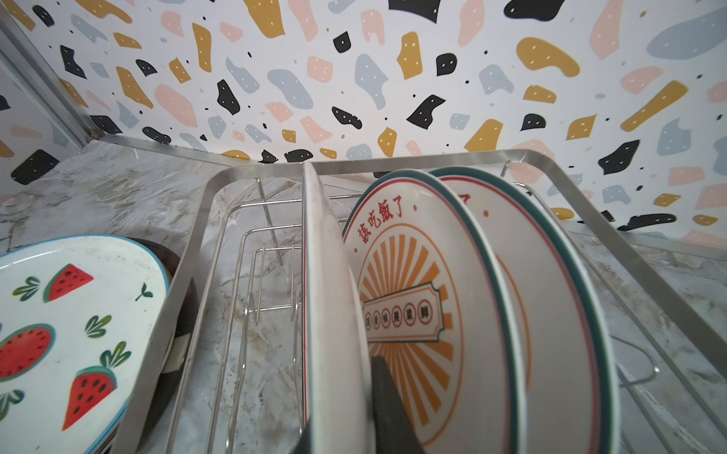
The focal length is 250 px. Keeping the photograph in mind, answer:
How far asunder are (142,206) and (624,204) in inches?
25.05

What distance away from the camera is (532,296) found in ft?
0.340

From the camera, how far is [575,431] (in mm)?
78

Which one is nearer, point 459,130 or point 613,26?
point 613,26

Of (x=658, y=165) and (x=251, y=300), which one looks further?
(x=658, y=165)

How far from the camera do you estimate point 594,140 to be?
29.3 centimetres

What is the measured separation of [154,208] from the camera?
0.331 metres

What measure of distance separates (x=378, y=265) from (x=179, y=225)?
0.275m

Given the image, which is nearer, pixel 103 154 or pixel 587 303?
pixel 587 303

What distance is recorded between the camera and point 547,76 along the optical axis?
0.854 ft

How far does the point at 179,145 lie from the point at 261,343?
0.375 meters

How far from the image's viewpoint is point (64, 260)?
243 mm

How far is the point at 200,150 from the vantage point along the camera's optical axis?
432 millimetres

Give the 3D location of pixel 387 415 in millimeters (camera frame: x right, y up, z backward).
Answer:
(8, -46, -65)

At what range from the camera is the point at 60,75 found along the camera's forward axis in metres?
0.382

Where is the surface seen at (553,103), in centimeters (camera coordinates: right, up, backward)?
(21.3, 12.4, -27.6)

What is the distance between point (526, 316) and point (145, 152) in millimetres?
517
